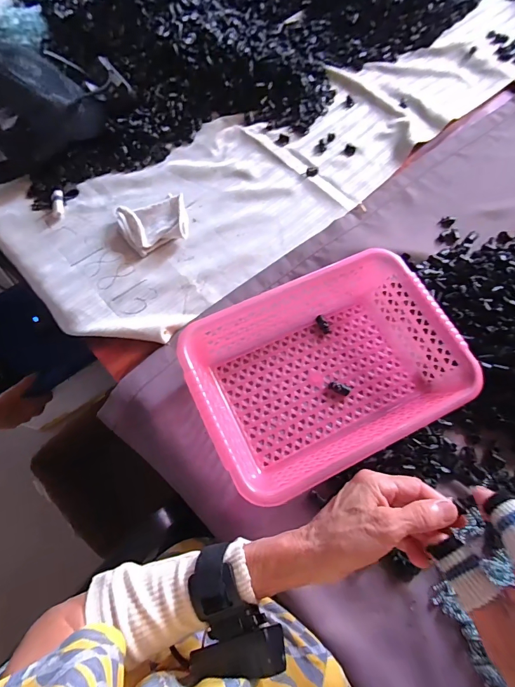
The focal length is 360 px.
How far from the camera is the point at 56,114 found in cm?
53.7

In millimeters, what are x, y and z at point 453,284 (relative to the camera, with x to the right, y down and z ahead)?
(278, -83, 528)

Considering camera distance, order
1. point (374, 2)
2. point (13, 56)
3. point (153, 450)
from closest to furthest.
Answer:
point (153, 450), point (13, 56), point (374, 2)

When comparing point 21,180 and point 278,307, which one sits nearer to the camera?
point 278,307

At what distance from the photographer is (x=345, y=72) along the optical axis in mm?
715

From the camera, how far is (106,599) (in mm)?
273

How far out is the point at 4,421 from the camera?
68.6cm

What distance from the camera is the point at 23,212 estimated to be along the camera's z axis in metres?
0.56

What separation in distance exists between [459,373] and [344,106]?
547mm

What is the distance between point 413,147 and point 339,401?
1.550 ft

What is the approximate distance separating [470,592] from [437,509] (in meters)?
0.05

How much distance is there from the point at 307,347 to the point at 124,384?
9.79 inches

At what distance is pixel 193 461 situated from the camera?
0.44 meters

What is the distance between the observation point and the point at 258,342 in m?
0.50

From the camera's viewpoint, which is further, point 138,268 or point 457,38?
point 457,38

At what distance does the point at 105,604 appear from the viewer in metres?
0.27

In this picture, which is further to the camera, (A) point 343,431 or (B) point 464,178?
(B) point 464,178

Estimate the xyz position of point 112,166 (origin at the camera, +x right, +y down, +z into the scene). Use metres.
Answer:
(-0.239, -0.290, 0.604)

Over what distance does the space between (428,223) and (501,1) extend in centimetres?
63.6

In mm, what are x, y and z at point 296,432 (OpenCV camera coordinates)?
(50, 113, 457)

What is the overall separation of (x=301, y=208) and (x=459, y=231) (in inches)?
9.96

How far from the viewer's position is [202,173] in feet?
2.01

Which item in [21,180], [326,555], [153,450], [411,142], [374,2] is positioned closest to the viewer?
[326,555]
